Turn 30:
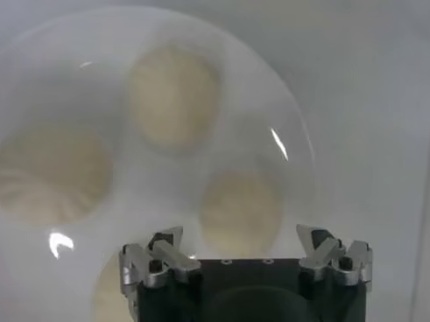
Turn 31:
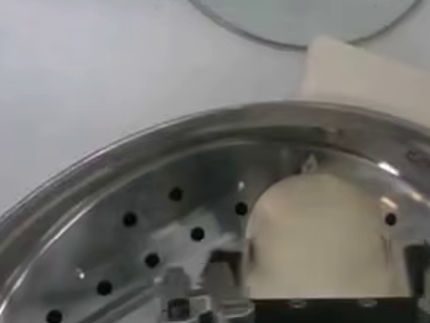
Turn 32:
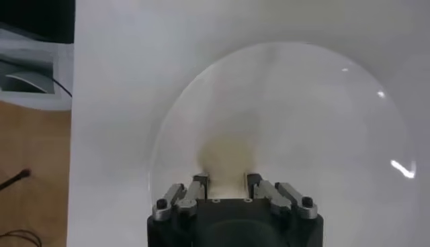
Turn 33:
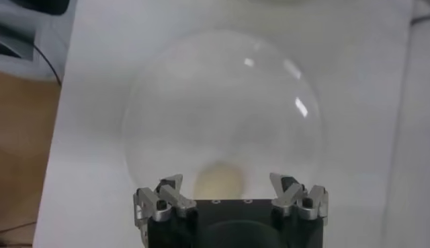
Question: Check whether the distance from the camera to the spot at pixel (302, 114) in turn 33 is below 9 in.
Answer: Nope

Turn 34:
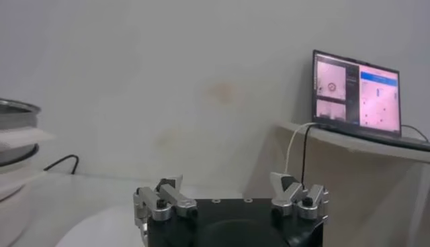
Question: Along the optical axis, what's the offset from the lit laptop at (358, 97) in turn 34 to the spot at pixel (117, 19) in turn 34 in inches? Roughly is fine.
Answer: -4 in

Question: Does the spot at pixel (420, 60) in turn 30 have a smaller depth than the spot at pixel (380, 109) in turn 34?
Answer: Yep

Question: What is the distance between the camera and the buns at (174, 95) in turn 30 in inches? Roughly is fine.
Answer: 10 in

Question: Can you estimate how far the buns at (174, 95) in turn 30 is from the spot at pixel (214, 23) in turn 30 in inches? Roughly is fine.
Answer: 3 in

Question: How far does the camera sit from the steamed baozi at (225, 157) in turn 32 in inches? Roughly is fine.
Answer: 10 in

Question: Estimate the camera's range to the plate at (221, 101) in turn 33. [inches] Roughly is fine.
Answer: 14 in

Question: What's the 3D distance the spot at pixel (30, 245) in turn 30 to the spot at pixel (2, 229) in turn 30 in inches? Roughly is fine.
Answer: 1 in

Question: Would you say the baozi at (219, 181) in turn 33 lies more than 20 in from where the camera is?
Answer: Nope

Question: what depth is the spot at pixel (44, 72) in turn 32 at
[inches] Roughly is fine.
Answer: 30 in

